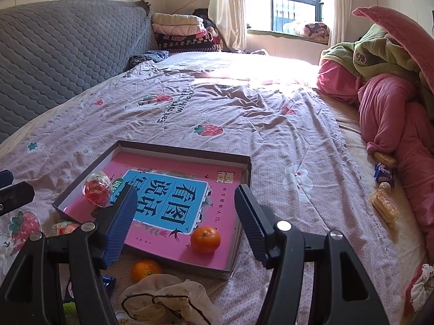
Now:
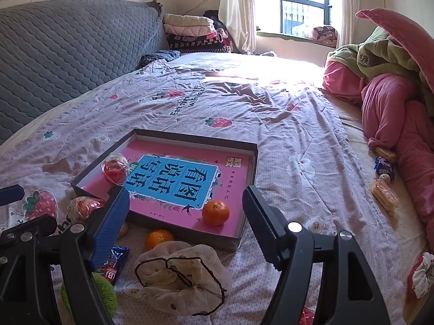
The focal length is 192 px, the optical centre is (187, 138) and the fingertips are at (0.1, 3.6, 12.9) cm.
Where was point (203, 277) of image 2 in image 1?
[192, 316]
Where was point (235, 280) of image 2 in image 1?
[227, 311]
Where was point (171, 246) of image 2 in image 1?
[158, 280]
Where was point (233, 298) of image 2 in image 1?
out of view
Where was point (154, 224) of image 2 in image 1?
[140, 252]
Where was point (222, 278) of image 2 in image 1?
[212, 316]
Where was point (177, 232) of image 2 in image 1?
[164, 262]
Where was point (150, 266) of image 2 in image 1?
[137, 300]
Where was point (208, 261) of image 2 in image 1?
[196, 298]
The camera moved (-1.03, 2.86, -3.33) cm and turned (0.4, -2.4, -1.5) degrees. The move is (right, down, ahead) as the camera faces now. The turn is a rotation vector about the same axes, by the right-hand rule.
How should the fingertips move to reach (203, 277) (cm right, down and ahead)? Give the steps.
Match in image 1: (192, 316)
Lens distortion: too large to triangulate
Estimated depth ≈ 15.1 cm
Right of the camera ≈ 1.5 cm
Down from the camera ≈ 13.6 cm
From the fingertips = (right, down, depth) - fingertips = (1.5, 13.6, 15.1) - (0.1, 3.6, 12.9) = (1.4, 10.0, 2.2) cm
Between the fingers? no
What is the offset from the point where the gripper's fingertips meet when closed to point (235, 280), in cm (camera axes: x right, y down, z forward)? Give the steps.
Match in image 1: (227, 311)
Lens distortion: too large to triangulate
Estimated depth ≈ 17.7 cm
Right of the camera ≈ 5.7 cm
Down from the camera ≈ 16.8 cm
From the fingertips = (right, down, depth) - fingertips = (5.7, 16.8, 17.7) - (0.1, 3.6, 12.9) = (5.6, 13.2, 4.8) cm
Between the fingers? no
